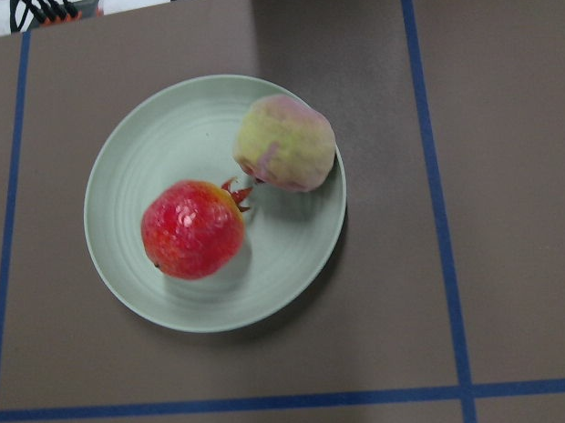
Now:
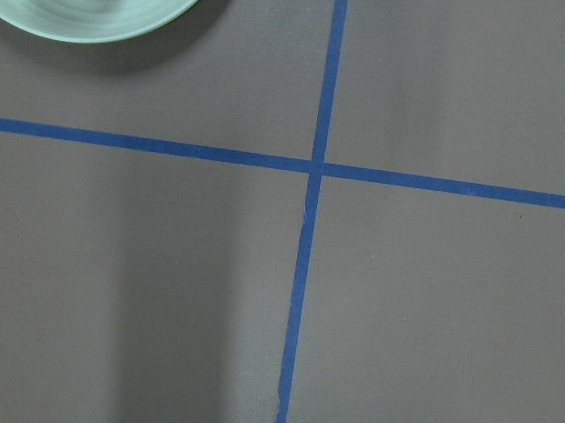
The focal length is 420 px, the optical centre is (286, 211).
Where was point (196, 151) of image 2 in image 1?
[341, 399]
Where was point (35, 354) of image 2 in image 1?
out of view
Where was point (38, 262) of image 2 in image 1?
out of view
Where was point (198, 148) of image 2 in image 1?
[343, 396]
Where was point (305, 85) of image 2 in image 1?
[430, 311]
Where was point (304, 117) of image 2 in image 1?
[438, 342]
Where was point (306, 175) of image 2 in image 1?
[458, 401]
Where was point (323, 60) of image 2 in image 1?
[440, 283]
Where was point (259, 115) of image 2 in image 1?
[393, 350]
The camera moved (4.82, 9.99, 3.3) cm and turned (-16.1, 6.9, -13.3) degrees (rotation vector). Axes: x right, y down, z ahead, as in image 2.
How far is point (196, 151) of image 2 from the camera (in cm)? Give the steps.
Same point in image 1: (341, 399)
Lens distortion: small
Without the rotation = (341, 399) rotated by (16.1, -6.9, 13.3) degrees = (260, 272)
Disparity in y = 272 - 151 = 121 px
Pixels from centre = 272 - 211 = 61 px
Depth = (focal length * move down - pixels from centre * move ahead) / disparity = (420 * 9.99 - 61 * 3.3) / 121 = (4195.8 - 201.3) / 121 = 3994.5 / 121 = 33.0 cm
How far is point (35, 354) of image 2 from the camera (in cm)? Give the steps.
Same point in image 1: out of view, so can't triangulate
Depth: about 33.5 cm
